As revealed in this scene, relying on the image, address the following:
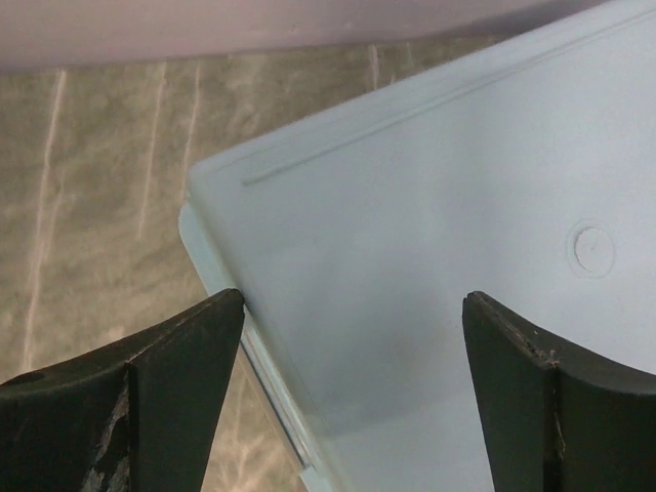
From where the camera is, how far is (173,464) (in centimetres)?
10.1

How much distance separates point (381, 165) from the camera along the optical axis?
0.521 feet

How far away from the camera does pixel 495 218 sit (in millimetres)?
167

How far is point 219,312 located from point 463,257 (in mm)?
89

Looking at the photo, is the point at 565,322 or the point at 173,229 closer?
the point at 565,322

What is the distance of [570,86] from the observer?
0.18 metres

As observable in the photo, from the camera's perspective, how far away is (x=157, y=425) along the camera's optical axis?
3.68 inches

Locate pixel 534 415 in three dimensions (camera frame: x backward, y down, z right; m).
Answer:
(-0.082, 0.033, 0.040)

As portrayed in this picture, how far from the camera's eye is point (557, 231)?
173 millimetres

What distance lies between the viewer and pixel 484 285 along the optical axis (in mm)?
164

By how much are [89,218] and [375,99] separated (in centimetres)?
15.1

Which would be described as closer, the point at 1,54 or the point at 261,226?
the point at 261,226

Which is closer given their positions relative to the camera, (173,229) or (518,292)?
(518,292)

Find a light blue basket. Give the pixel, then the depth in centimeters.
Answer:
(501,224), 16.8 centimeters

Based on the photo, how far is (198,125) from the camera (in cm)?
23.7

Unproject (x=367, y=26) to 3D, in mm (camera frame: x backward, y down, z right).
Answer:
(-253, -126, 23)

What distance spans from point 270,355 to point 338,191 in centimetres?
6.1

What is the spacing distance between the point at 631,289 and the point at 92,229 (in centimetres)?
24.8
